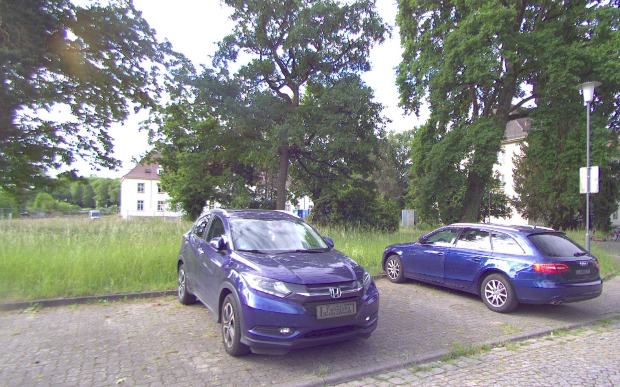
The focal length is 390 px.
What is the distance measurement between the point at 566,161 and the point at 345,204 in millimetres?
15389

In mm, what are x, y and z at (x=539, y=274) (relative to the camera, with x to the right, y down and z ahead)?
(3574, 1219, 5869)

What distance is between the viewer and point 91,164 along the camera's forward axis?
1100 inches

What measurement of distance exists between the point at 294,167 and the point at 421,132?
408 inches

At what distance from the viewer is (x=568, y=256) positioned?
19.8 feet

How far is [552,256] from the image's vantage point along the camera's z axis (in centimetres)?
592

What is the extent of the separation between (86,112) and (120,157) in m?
3.72

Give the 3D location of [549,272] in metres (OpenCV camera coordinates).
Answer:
(3.71, 1.19, 5.84)

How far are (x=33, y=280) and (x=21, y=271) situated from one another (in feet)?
0.77

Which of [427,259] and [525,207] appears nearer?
[427,259]

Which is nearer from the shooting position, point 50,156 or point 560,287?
point 560,287

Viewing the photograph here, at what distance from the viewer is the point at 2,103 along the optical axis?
61.7 ft

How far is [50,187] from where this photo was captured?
24.0 m

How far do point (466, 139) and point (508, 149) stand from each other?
35955mm

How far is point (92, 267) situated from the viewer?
735cm

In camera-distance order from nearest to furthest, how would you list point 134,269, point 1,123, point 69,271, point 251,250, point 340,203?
point 251,250 < point 69,271 < point 134,269 < point 1,123 < point 340,203

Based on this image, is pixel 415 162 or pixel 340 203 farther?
pixel 340 203

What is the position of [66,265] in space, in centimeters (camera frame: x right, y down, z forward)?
(-451, 128, 728)

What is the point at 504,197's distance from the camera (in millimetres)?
43555

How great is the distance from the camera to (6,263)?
674 cm

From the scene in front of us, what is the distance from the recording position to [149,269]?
25.5 ft

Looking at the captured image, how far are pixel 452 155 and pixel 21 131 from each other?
25052mm

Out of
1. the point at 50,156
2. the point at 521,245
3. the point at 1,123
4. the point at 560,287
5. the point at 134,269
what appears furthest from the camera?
the point at 50,156
